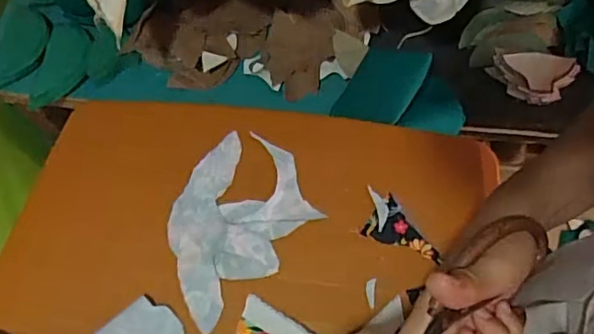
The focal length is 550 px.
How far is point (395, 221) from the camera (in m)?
0.539
